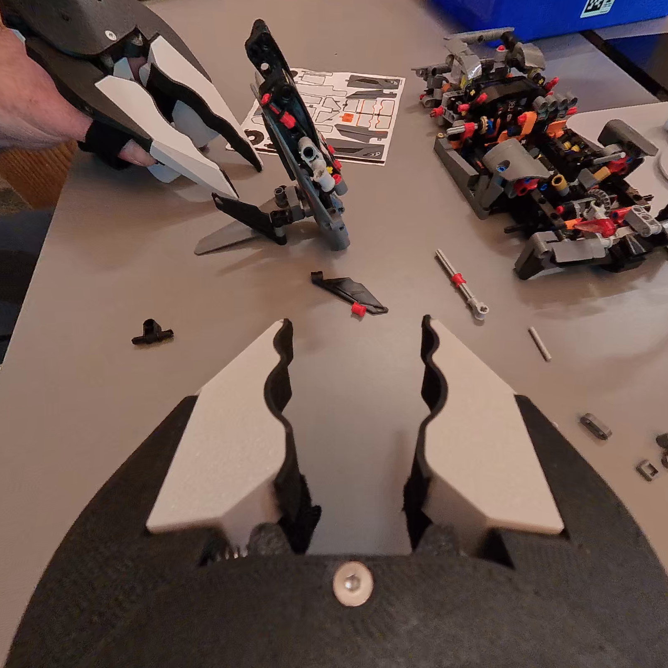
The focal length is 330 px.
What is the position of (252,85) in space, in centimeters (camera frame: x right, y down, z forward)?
(-8.1, -25.3, 36.7)

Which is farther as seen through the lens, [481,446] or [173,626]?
[481,446]

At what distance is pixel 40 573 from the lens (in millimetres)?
160

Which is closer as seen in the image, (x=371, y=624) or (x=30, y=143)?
(x=371, y=624)

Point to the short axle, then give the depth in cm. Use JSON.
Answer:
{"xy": [539, 344], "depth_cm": 19.9}

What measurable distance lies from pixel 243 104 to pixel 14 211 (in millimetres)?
1721

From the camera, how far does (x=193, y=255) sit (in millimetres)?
264

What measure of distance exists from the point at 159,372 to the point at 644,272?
336 mm

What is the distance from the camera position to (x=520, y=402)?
0.278 ft

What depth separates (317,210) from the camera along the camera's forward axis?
208 millimetres

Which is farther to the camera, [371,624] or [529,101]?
[529,101]

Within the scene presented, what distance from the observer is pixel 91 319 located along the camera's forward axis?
0.781ft

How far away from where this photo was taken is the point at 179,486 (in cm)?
6.8

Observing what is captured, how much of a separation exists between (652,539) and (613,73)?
477mm

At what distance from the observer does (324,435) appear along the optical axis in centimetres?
18.4

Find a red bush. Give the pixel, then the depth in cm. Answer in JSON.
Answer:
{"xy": [461, 284], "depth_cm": 22.4}

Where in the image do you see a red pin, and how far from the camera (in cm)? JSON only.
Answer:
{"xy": [359, 309], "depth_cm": 22.0}

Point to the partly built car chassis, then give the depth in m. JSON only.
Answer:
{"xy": [562, 161], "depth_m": 0.242}

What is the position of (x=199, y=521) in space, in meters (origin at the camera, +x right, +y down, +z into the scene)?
(-0.024, 0.035, 0.061)

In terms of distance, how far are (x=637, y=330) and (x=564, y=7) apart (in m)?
0.427

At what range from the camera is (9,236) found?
14.85 inches

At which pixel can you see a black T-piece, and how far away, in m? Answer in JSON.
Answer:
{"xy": [152, 333], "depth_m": 0.222}
